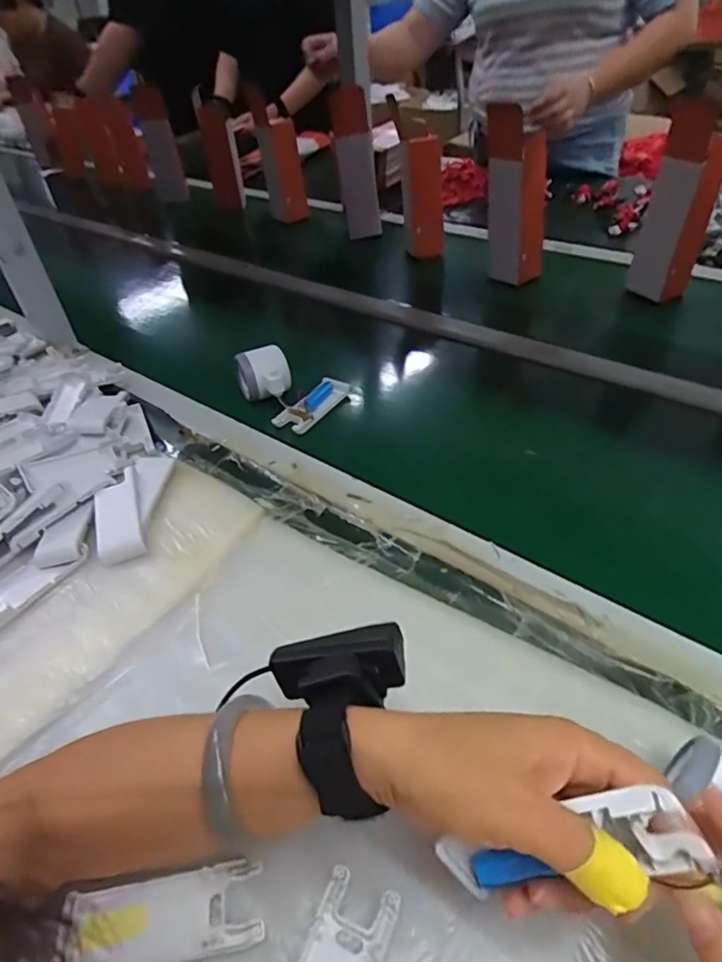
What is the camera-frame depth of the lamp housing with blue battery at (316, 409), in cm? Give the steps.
Edges: (280, 428), (337, 380)
True size across the line of sight ≈ 8.7 cm
Size in pixels = √((337 − 280)² + (428 − 380)²) = 75 px
Focal length ≈ 560 px
Depth = focal length × true size ÷ size in pixels = 560 × 8.7 ÷ 75 = 65.0 cm
